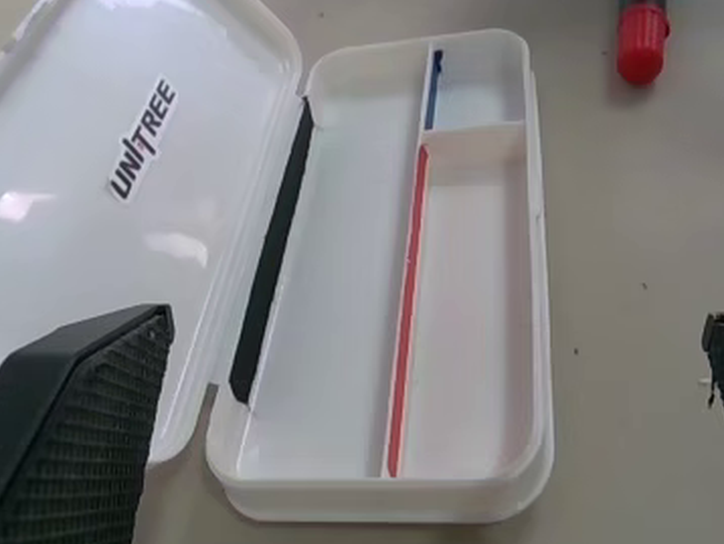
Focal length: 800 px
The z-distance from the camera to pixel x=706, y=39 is 31 centimeters.
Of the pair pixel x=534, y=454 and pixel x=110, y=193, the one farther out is pixel x=110, y=193.
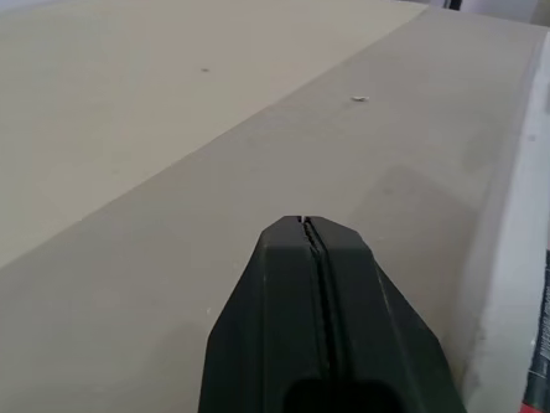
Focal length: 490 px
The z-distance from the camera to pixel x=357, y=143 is 33 centimeters.
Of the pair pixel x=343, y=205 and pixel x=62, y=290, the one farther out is pixel x=343, y=205.
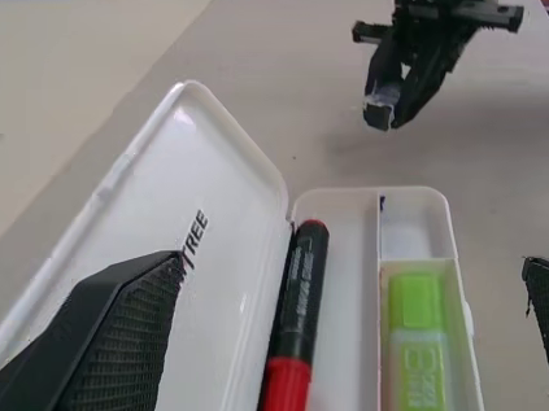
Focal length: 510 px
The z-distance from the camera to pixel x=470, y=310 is 24 centimeters.
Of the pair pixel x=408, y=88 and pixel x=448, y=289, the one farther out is pixel x=408, y=88.
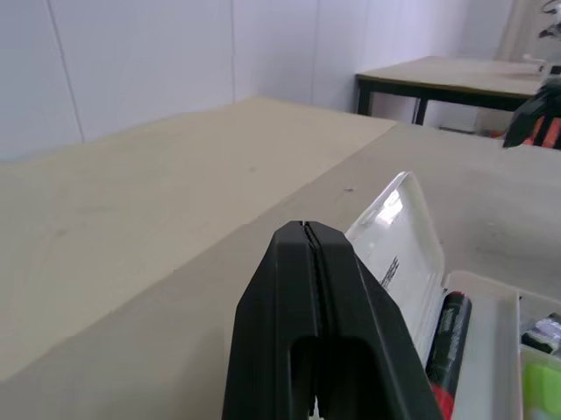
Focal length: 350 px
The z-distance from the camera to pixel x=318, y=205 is 39 centimeters.
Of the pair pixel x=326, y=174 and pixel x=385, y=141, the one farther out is pixel x=385, y=141.
